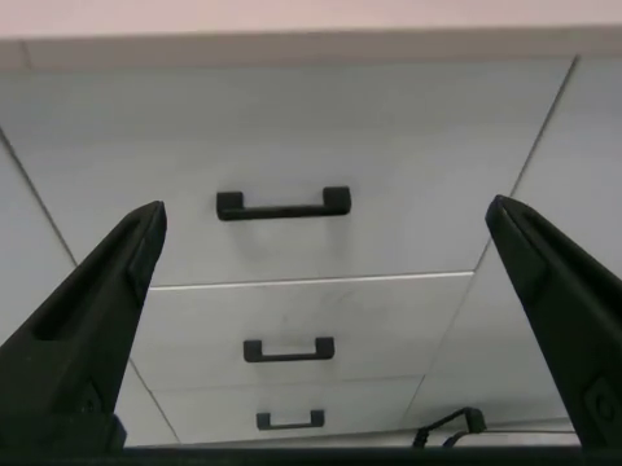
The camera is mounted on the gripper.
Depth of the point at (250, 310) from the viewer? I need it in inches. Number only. 15.7
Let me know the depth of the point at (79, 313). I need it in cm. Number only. 8.6
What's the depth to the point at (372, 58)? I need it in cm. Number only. 22.9
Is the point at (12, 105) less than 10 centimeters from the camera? no
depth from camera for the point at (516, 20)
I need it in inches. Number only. 8.6
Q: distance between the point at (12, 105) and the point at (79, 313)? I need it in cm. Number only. 20.8
